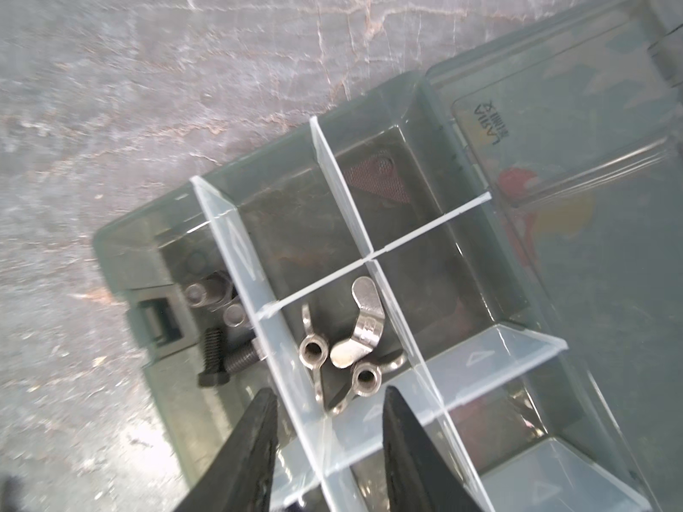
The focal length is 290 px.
| measured depth of the spot at (226, 312) | 156mm |
| measured distance the spot at (369, 468) to the spot at (399, 21) | 288mm |
| distance camera to the spot at (369, 468) | 185mm |
| camera depth of the spot at (399, 21) | 207mm |
| straight-line distance the spot at (213, 260) to the spot at (226, 312) | 50mm |
| depth of the spot at (585, 396) | 148mm |
| the spot at (213, 260) depth | 191mm |
| distance between the spot at (429, 309) and the spot at (512, 152) | 116mm |
